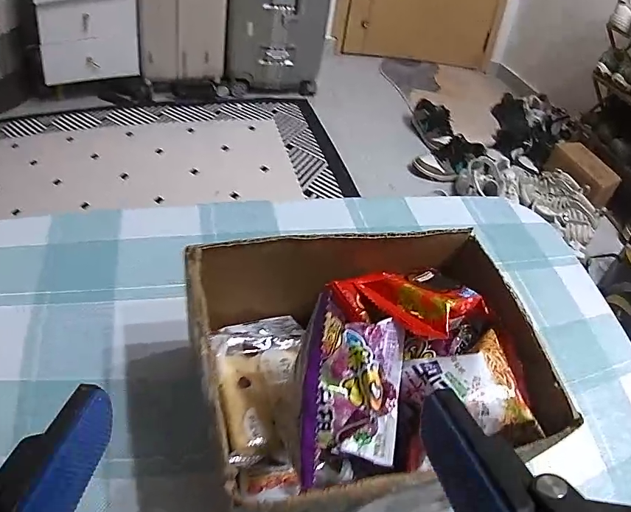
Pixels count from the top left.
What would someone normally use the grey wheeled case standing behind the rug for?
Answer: It is normally used to carry clothes and belongings when travelling.
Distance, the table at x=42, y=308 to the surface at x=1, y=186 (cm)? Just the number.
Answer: 123.4
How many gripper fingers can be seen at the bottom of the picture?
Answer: Two gripper fingers.
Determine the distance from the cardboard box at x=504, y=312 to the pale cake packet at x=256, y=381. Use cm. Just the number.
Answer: 19.8
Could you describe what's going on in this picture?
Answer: An open cardboard box full of colourful snack packets sits on a table with a blue-and-white checked cover, with two dark blue gripper fingers reaching in from the bottom edge. Behind the table are a patterned rug, suitcases, a white drawer unit and a wooden door. Lots of shoes are gathered on the floor at the right.
